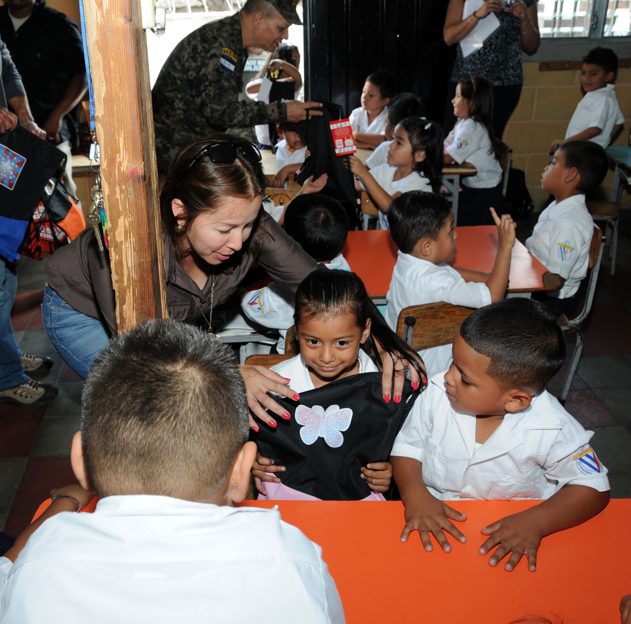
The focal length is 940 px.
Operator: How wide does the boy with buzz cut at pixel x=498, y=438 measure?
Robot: 34 centimetres
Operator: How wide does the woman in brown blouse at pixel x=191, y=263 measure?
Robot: 50 centimetres
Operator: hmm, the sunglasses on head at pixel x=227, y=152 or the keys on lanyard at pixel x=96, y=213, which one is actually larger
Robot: The sunglasses on head
